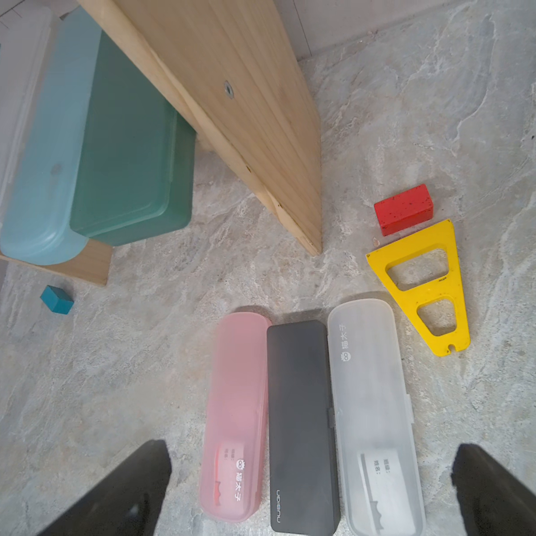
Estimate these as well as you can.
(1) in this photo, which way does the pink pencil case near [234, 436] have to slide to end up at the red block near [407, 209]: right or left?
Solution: Right
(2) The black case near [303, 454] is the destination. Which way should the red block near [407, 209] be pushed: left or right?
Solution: Left
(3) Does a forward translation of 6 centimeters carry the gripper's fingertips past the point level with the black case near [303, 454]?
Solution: No
